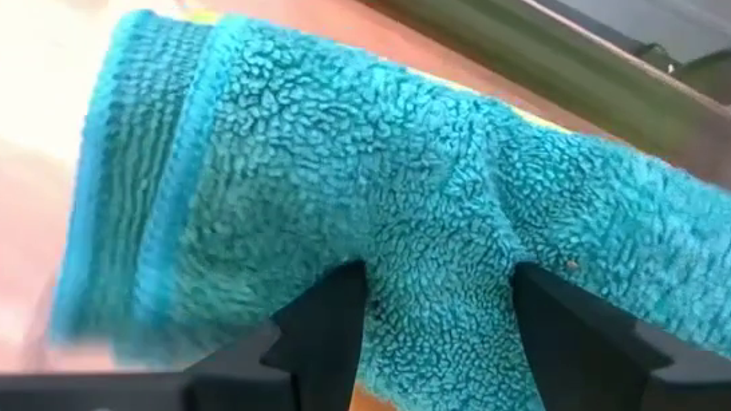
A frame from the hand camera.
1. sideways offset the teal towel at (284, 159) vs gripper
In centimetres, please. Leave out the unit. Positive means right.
-3.8
